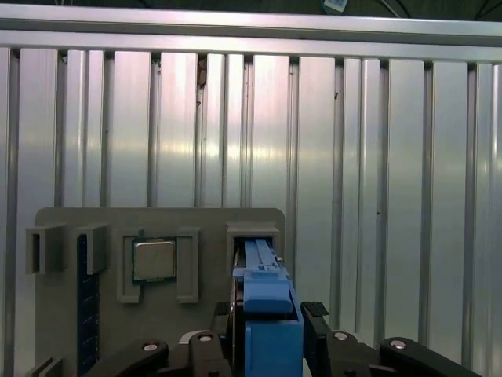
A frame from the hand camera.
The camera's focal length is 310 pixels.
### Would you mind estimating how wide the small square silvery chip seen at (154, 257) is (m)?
0.033 metres.

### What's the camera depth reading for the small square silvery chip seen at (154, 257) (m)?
0.250 metres.

